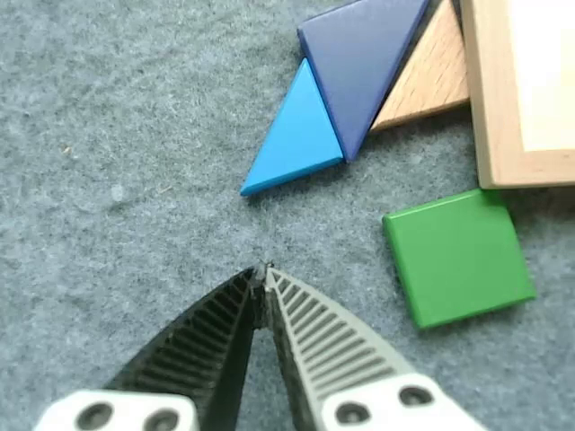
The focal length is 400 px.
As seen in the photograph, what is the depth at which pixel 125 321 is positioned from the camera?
138 mm

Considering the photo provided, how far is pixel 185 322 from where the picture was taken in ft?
0.326

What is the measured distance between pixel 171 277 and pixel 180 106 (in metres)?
0.059

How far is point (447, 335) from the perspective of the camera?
0.415 ft

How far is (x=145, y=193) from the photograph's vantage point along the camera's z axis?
13.9cm

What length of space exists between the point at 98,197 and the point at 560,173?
0.146m

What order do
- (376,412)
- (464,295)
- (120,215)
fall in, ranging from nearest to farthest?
(376,412) < (464,295) < (120,215)

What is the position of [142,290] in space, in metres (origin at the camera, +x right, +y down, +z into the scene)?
(-0.049, 0.025, 0.138)

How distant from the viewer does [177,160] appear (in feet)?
0.455

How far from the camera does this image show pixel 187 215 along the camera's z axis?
5.41 inches

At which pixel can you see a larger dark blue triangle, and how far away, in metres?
[368,53], 0.124 metres

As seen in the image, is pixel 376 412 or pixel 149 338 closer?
pixel 376 412

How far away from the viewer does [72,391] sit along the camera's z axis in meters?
0.138

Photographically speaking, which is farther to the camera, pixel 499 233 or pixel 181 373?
pixel 499 233

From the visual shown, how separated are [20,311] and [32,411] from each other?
0.114 feet

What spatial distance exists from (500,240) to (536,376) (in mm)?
45

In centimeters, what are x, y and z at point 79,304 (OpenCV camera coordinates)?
(-7.1, 3.1, 14.0)

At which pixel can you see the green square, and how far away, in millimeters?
[458,255], 118 millimeters

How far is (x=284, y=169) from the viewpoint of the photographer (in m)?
0.126

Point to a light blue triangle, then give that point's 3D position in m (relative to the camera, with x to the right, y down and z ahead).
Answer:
(297, 136), at (0.004, -0.025, 0.126)
